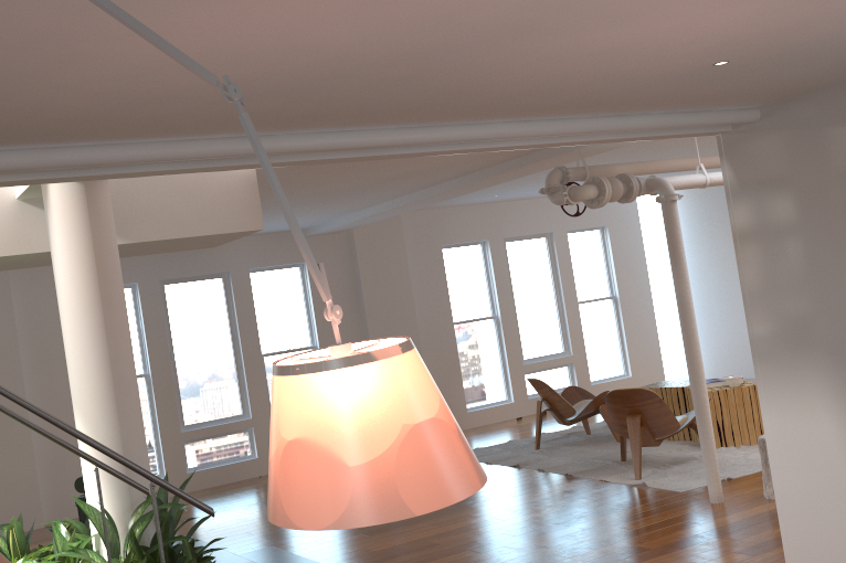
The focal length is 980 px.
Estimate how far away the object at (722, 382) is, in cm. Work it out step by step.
Edges: (706, 384), (744, 380)
Actual span: about 35.0 cm
Span in the image = sqrt((744 - 706)^2 + (384 - 380)^2) = 38 px
Depth = focal length * actual span / span in the image = 980 * 35.0 / 38 = 902.6 cm
